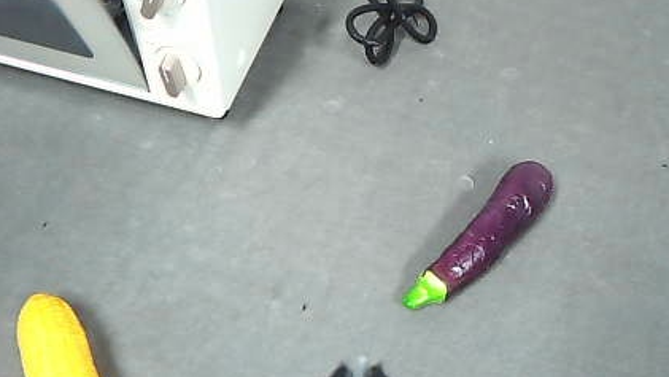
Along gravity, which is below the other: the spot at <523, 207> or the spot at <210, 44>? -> the spot at <523, 207>
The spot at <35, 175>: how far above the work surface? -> 0.0 centimetres
